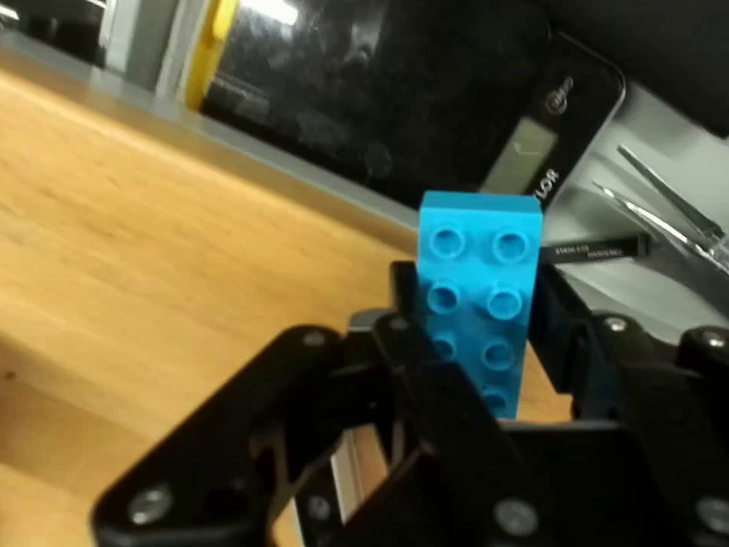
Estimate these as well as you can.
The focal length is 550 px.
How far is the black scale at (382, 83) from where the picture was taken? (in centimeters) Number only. 31.7
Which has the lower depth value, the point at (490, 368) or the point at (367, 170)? point at (490, 368)
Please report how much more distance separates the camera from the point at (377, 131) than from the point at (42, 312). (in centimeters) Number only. 8.5
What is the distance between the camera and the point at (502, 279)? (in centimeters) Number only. 15.9
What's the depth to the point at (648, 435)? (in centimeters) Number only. 8.6
